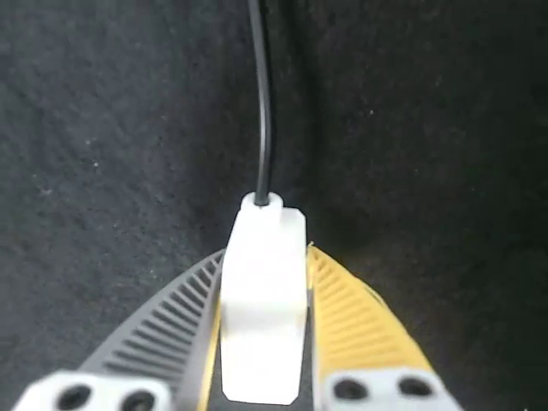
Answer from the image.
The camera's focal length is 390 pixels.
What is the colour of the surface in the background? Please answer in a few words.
Black or very dark grey
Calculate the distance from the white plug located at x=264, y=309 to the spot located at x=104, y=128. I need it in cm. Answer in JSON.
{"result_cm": 6.5}
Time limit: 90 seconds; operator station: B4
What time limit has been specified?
The specified time limit is 90 seconds.
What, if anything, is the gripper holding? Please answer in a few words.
A white plug-like block with a cable
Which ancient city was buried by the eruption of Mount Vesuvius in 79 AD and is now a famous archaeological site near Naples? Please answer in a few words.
Pompeii
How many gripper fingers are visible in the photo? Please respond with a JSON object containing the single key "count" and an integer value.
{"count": 2}
